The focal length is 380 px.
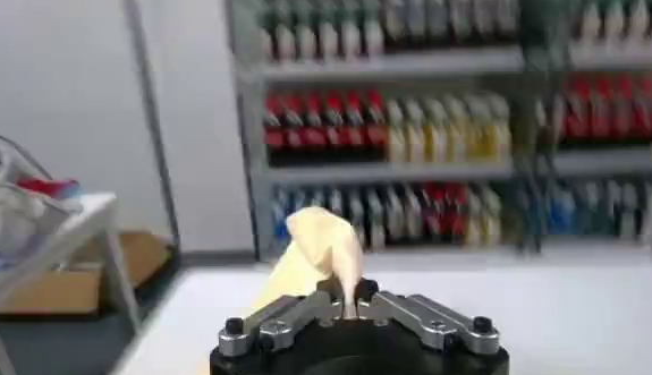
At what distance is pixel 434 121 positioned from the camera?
4.308ft

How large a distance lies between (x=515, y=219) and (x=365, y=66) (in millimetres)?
776

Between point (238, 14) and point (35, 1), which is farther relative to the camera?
point (35, 1)

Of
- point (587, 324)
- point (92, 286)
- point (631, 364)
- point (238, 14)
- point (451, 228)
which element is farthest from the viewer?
point (92, 286)

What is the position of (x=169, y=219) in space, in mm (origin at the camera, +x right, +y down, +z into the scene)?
(-892, 181, 2122)

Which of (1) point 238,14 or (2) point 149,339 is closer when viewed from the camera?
(2) point 149,339

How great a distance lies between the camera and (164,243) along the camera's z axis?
7.135 ft

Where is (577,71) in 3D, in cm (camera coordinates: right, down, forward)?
(98.7, -45.3, 146.8)

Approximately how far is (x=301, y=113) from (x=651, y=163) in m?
1.165

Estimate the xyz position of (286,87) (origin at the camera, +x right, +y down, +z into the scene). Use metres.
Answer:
(-0.166, -0.415, 1.567)

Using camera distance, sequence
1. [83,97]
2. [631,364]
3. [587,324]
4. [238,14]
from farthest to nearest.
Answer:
[83,97] → [238,14] → [587,324] → [631,364]

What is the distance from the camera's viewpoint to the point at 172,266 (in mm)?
2136

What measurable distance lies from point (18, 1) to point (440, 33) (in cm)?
199.8

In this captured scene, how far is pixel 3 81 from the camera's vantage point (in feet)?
6.369

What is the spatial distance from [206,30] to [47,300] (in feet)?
4.758

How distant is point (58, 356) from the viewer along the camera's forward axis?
1.475 metres

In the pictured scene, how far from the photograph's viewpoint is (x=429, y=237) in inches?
56.15

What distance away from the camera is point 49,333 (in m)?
1.599

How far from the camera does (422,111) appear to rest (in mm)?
1327

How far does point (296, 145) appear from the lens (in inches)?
52.42

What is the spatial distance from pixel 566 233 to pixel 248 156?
3.892 ft

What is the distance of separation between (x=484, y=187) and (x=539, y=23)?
0.606 m

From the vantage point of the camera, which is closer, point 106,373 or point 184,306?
point 184,306
